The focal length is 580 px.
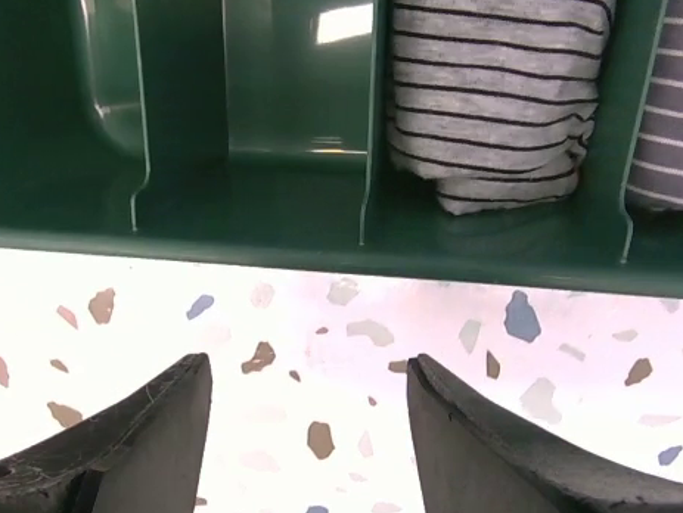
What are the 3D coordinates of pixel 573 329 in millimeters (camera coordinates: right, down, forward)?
(88, 28, 223)

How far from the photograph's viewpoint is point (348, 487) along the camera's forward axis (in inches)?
10.36

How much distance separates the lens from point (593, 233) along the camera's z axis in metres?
0.15

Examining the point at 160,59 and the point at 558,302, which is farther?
the point at 558,302

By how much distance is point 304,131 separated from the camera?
211 mm

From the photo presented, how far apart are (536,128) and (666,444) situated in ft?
0.52

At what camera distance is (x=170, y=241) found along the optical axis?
143mm

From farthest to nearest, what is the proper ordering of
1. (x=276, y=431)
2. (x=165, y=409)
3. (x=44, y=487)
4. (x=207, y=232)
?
1. (x=276, y=431)
2. (x=207, y=232)
3. (x=165, y=409)
4. (x=44, y=487)

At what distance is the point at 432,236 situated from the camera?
5.74 inches

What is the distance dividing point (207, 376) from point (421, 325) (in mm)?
112

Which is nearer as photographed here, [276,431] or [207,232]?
[207,232]

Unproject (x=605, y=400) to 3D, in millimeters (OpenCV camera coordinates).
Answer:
(104, 57, 230)

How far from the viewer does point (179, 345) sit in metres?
0.25

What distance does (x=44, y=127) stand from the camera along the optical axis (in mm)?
195

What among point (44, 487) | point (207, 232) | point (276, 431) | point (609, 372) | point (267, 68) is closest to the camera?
point (44, 487)

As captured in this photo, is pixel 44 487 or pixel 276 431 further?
pixel 276 431

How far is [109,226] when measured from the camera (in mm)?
150

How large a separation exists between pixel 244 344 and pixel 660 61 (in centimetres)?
17.8

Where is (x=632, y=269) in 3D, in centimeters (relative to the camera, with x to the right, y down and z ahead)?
(6.4, 0.3, 13.0)

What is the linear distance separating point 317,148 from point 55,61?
97mm

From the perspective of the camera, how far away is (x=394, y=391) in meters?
0.24

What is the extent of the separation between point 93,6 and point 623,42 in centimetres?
17.4

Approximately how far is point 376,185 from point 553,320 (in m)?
0.10
